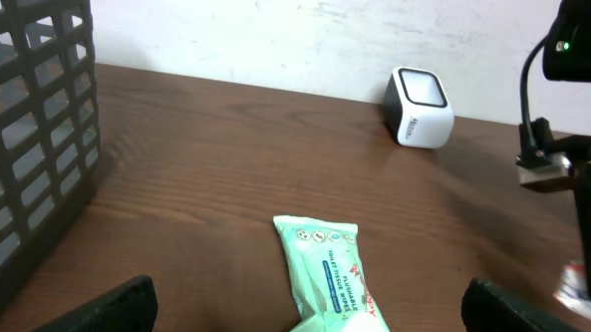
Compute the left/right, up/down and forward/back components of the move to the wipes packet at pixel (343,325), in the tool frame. right by 2.6cm, then down by 12.2cm, then forward by 9.0cm
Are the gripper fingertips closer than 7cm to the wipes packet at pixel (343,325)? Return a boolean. false
